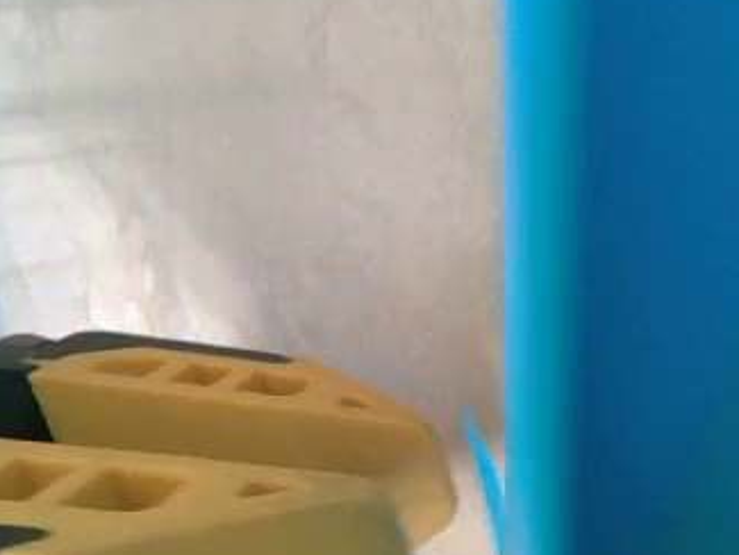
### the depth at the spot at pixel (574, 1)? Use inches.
3.5 inches from the camera.

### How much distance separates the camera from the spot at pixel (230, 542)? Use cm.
Its depth is about 9.1 centimeters.

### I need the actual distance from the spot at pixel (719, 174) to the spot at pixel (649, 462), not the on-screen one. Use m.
Around 0.034 meters, point to point.

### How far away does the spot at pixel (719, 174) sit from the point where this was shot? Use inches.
It's roughly 3.3 inches from the lens.

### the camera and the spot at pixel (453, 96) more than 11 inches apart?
no

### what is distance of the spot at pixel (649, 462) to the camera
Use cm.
About 9.6 centimeters from the camera.

